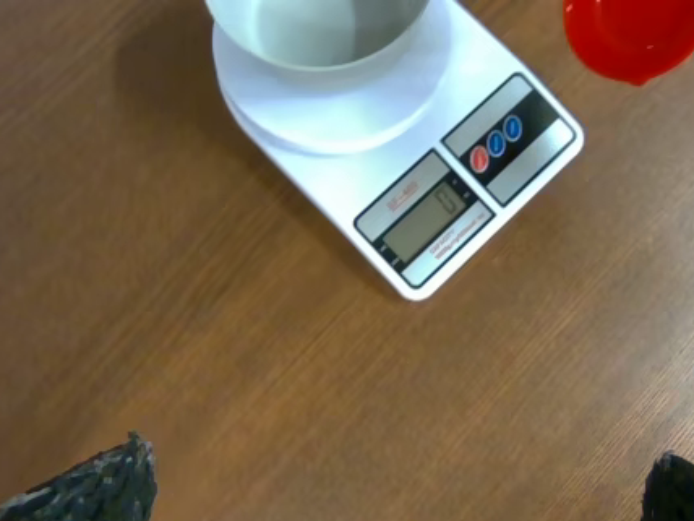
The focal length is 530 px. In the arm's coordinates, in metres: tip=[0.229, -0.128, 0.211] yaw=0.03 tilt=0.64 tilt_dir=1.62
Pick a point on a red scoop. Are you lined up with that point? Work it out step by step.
Red scoop: pixel (636, 38)
Going straight down, the gripper lands at: (410, 417)
Error right in the image ≈ 0.093 m
Error up in the image ≈ 0.158 m
Image right, in the arm's axes = (cos(yaw), sin(yaw)) = (cos(0.03), sin(0.03)) = (1.000, 0.030)
Image up, in the arm's axes = (-sin(yaw), cos(yaw)) = (-0.030, 1.000)
Move = error right · image right + error up · image up = 0.093 · (1.000, 0.030) + 0.158 · (-0.030, 1.000) = (0.088, 0.161) m
Target = tip + move = (0.229, -0.128) + (0.088, 0.161) = (0.317, 0.033) m
Length of the move = √(0.088² + 0.161²) = 0.183 m
Lined up (within 0.02 m)? 0.183 ≥ 0.02, so no
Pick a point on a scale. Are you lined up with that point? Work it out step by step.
Scale: pixel (419, 140)
Going straight down, the gripper lands at: (410, 417)
Error right in the image ≈ 0.004 m
Error up in the image ≈ 0.163 m
Image right, in the arm's axes = (cos(yaw), sin(yaw)) = (cos(0.03), sin(0.03)) = (1.000, 0.030)
Image up, in the arm's axes = (-sin(yaw), cos(yaw)) = (-0.030, 1.000)
Move = error right · image right + error up · image up = 0.004 · (1.000, 0.030) + 0.163 · (-0.030, 1.000) = (-0.001, 0.163) m
Target = tip + move = (0.229, -0.128) + (-0.001, 0.163) = (0.228, 0.035) m
Length of the move = √((-0.001)² + 0.163²) = 0.163 m
Lined up (within 0.02 m)? 0.163 ≥ 0.02, so no
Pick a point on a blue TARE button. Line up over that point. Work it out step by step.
Blue TARE button: pixel (513, 124)
Going straight down, the gripper lands at: (410, 417)
Error right in the image ≈ 0.061 m
Error up in the image ≈ 0.176 m
Image right, in the arm's axes = (cos(yaw), sin(yaw)) = (cos(0.03), sin(0.03)) = (1.000, 0.030)
Image up, in the arm's axes = (-sin(yaw), cos(yaw)) = (-0.030, 1.000)
Move = error right · image right + error up · image up = 0.061 · (1.000, 0.030) + 0.176 · (-0.030, 1.000) = (0.056, 0.178) m
Target = tip + move = (0.229, -0.128) + (0.056, 0.178) = (0.285, 0.050) m
Length of the move = √(0.056² + 0.178²) = 0.187 m
Lined up to begin with (within 0.02 m)? 0.187 ≥ 0.02, so no
